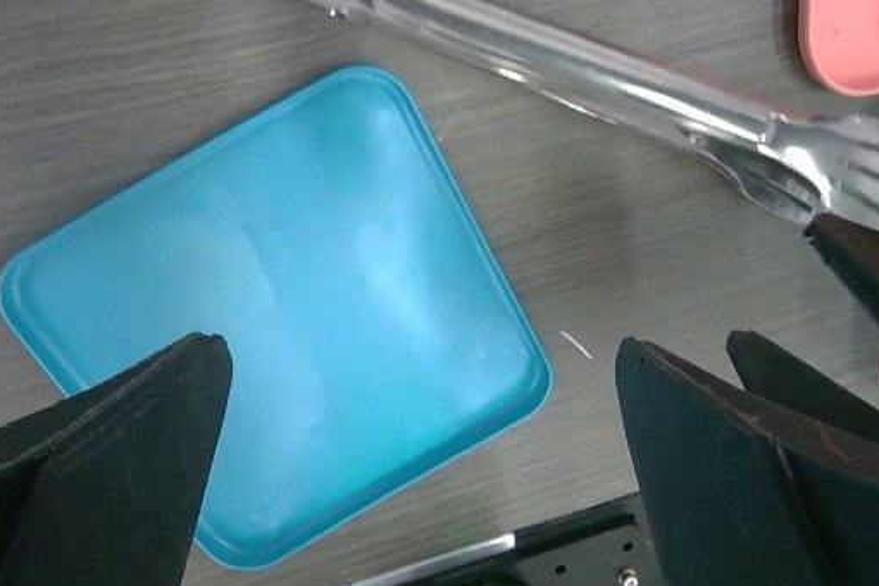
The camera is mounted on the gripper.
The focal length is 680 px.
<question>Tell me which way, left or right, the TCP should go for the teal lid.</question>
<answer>It's left for the teal lid.</answer>
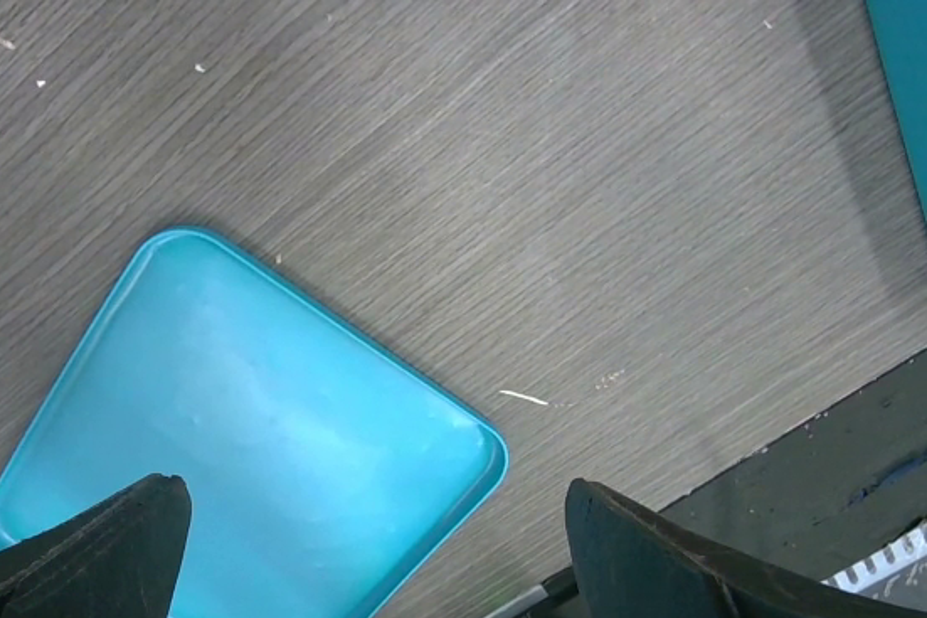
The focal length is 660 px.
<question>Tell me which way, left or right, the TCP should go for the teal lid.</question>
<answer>It's left for the teal lid.</answer>
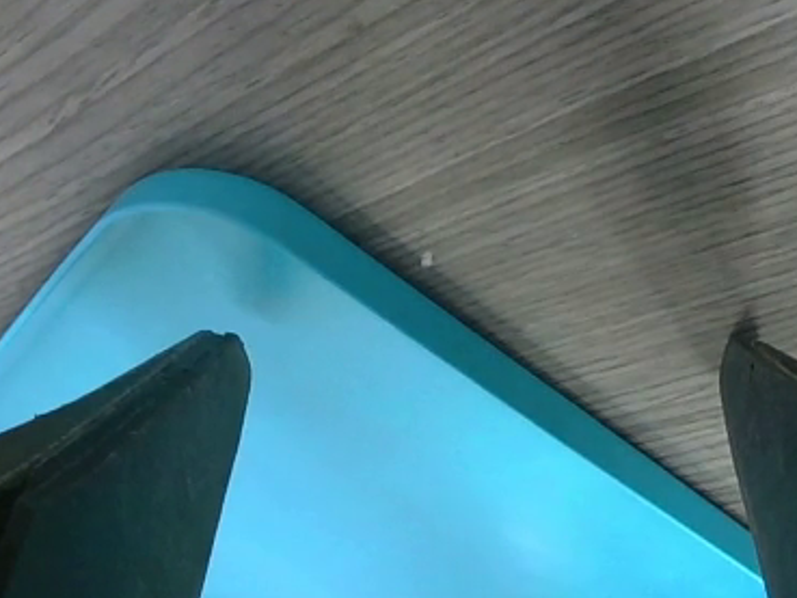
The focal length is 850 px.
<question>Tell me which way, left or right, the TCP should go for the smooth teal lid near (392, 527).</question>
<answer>It's left for the smooth teal lid near (392, 527).</answer>
